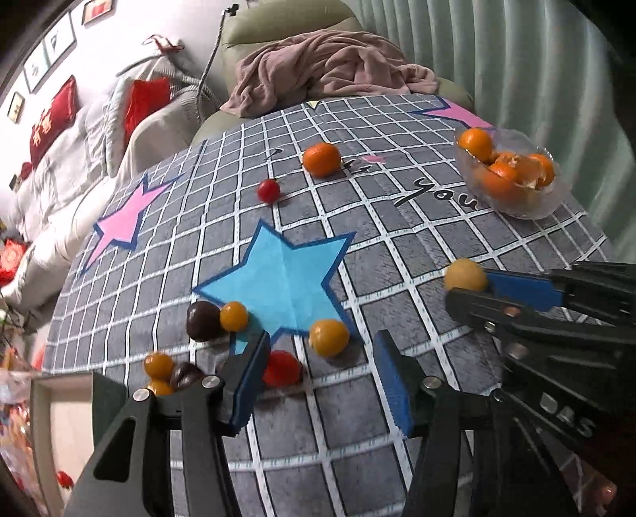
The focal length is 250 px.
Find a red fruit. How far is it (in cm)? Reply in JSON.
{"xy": [268, 191], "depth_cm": 21.5}
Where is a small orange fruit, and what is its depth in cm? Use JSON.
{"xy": [321, 160], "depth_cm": 21.9}
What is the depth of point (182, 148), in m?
0.636
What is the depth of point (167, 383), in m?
0.126
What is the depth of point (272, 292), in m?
0.166
